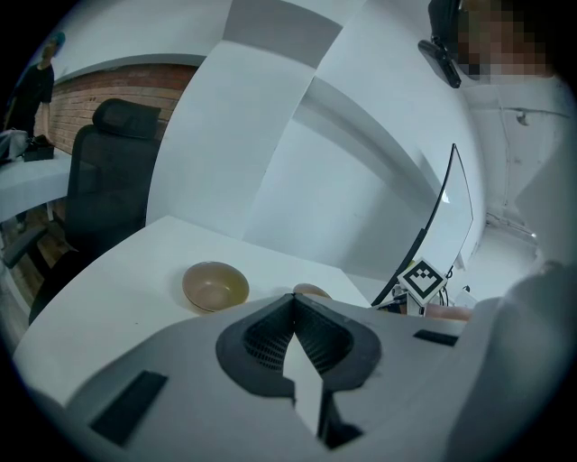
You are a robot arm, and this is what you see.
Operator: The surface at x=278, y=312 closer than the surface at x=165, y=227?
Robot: yes
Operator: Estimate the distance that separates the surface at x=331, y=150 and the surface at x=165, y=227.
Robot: roughly 75.3 centimetres
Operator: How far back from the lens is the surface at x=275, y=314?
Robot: roughly 8.0 centimetres
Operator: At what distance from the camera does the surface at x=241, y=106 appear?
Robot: roughly 34.1 centimetres
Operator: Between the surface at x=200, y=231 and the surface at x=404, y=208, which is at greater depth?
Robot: the surface at x=404, y=208
